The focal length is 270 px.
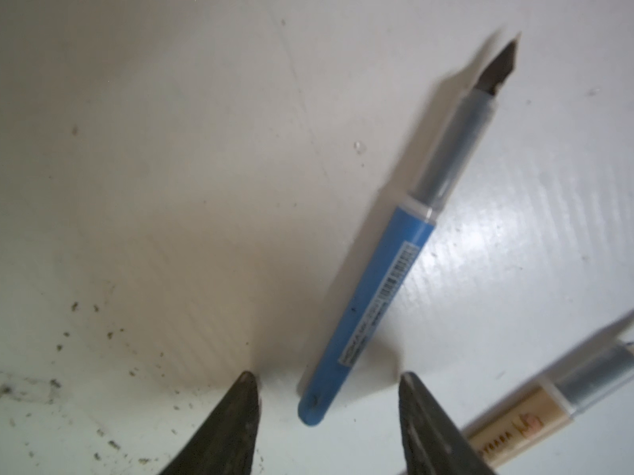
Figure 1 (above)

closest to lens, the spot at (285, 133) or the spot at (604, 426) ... the spot at (285, 133)
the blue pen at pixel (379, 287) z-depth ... 3 in
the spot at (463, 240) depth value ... 3 in
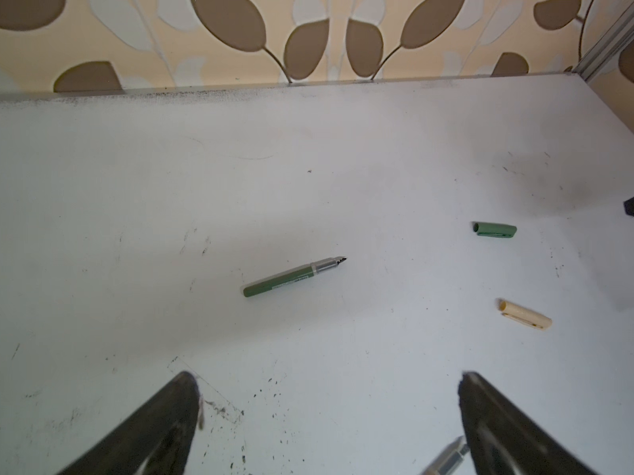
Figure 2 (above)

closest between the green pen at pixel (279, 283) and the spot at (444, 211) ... the green pen at pixel (279, 283)
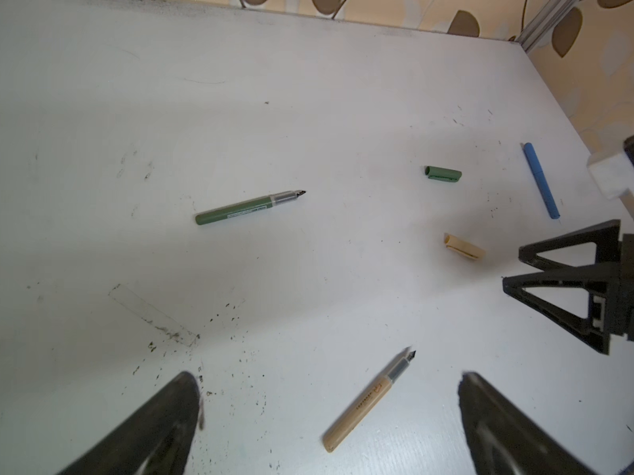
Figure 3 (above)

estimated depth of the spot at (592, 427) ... 12 in
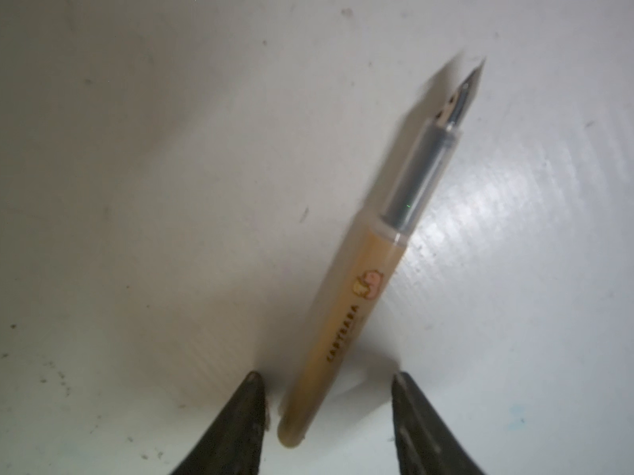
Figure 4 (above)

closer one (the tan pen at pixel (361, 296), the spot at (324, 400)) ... the tan pen at pixel (361, 296)
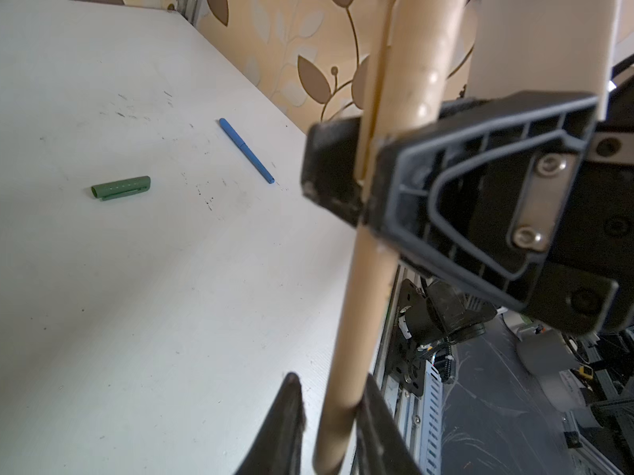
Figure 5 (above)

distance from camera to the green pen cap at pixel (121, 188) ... 12 in
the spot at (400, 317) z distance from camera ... 18 in
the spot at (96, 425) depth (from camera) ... 8 in
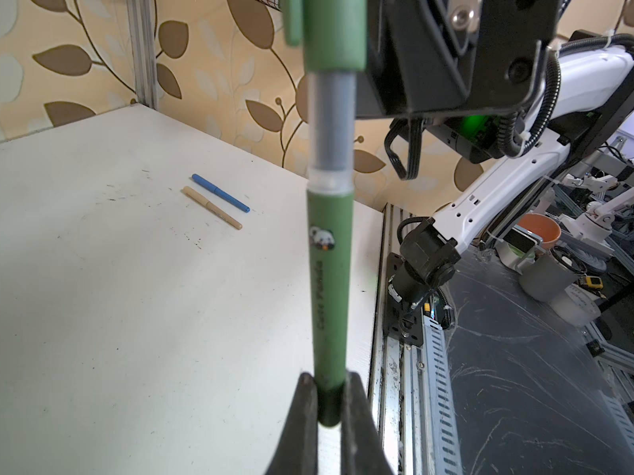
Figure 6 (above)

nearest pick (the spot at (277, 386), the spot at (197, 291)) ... the spot at (277, 386)
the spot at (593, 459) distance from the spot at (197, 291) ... 25 in
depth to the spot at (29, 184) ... 17 in
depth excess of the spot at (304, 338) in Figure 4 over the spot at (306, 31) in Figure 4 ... 1 in
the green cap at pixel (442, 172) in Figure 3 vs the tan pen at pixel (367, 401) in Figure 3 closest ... the tan pen
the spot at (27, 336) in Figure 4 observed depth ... 4 in
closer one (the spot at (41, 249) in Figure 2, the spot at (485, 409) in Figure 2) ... the spot at (485, 409) in Figure 2
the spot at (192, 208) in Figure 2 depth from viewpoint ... 14 in
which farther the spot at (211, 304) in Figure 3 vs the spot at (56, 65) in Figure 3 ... the spot at (56, 65) in Figure 3
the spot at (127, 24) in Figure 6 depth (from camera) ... 25 in
